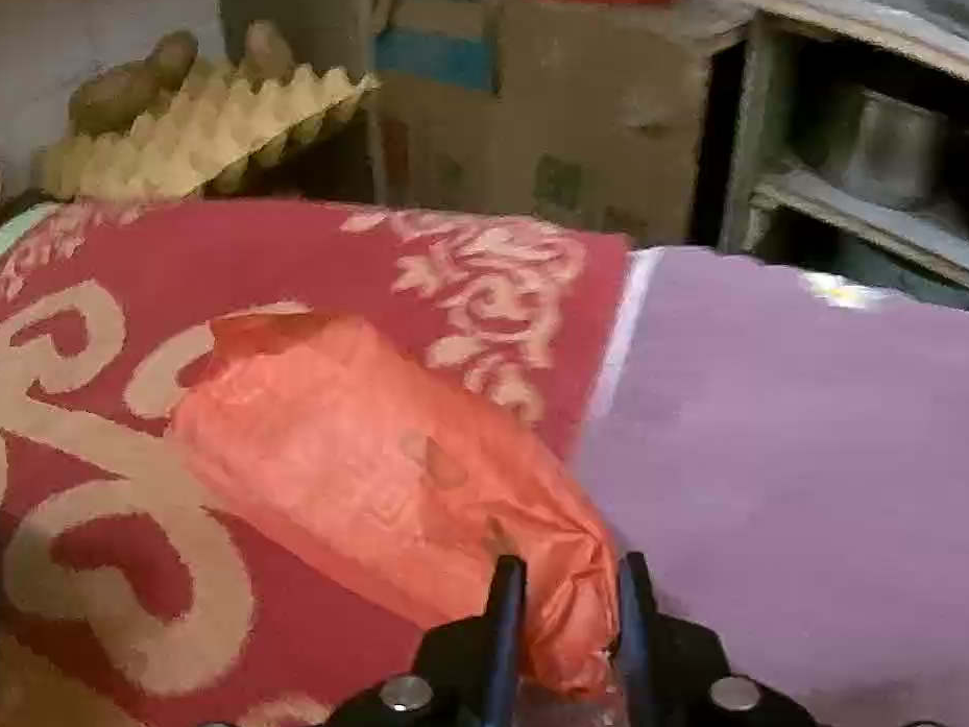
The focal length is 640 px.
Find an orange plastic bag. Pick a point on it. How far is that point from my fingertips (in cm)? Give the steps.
Where the fingertips would meet: pixel (571, 582), depth ≈ 12.9 cm
Orange plastic bag: pixel (393, 479), depth ≈ 14.7 cm
Ahead = object depth - fingertip depth = 14.7 - 12.9 = 1.8 cm
Right of the fingertips ≈ -4.2 cm
Down from the fingertips ≈ -1.9 cm
Straight-line distance = √(ahead² + right² + down²) = √(1.8² + (-4.2)² + (-1.9)²) = 4.9 cm
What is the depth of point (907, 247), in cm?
56.0
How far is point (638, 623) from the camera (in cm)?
9.9
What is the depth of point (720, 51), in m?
0.477
